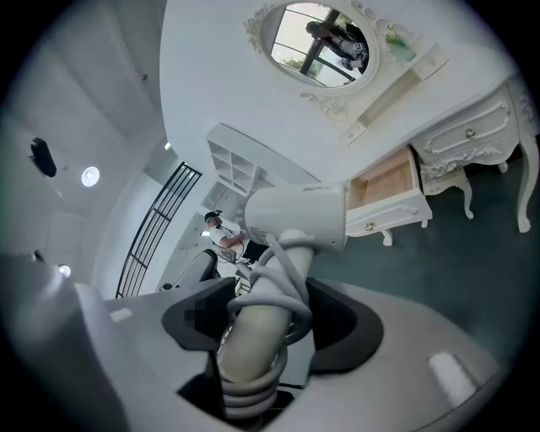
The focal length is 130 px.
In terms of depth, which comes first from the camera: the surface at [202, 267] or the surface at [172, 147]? Comparing the surface at [202, 267] and the surface at [172, 147], the smaller distance from the camera belongs to the surface at [202, 267].
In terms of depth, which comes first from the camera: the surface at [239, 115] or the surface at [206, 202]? Comparing the surface at [239, 115] and the surface at [206, 202], the smaller distance from the camera belongs to the surface at [239, 115].
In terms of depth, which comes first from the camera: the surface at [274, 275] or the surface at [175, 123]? Comparing the surface at [274, 275] and the surface at [175, 123], the smaller distance from the camera belongs to the surface at [274, 275].
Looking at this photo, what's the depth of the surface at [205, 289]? The surface at [205, 289] appears at a camera distance of 7.3 cm.
